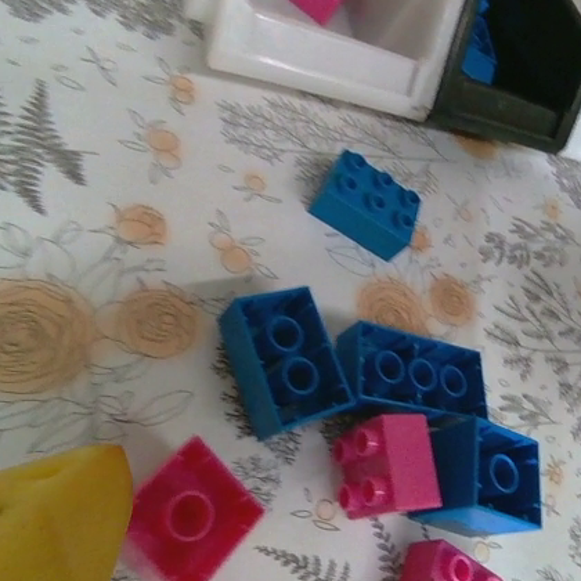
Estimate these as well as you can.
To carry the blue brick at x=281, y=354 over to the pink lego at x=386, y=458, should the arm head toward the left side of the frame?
No.
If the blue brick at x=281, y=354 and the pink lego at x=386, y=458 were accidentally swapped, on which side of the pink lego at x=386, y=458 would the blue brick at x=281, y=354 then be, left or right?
Right.
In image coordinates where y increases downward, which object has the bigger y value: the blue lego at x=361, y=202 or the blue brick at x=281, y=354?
The blue brick.
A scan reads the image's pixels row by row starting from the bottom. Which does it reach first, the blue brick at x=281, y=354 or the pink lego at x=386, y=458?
The pink lego.
